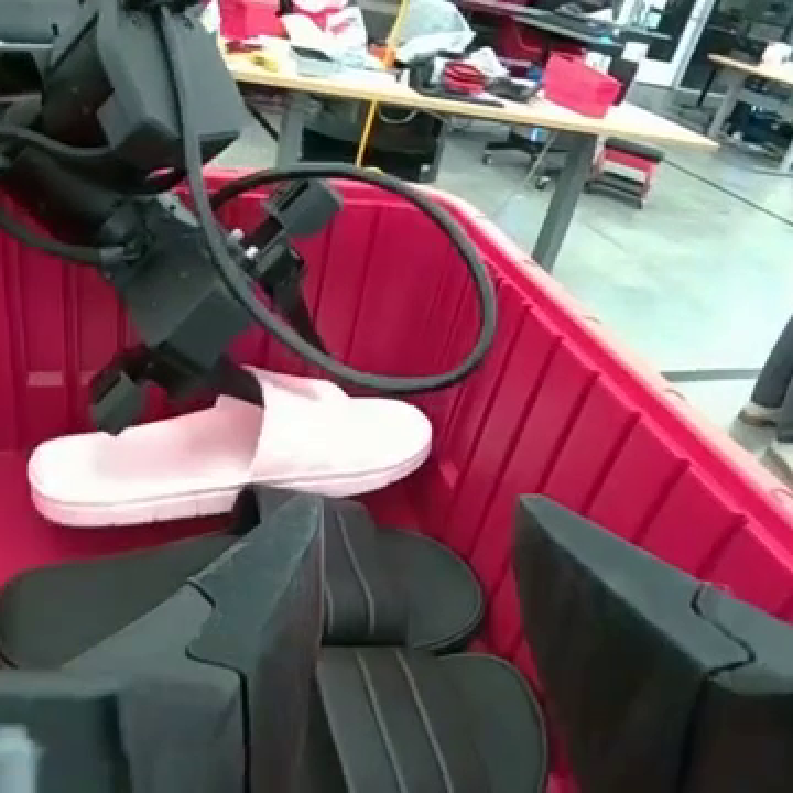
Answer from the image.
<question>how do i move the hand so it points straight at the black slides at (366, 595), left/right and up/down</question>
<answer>Left: 0.1 cm / down: 17.1 cm</answer>
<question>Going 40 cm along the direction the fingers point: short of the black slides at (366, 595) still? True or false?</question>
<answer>False</answer>
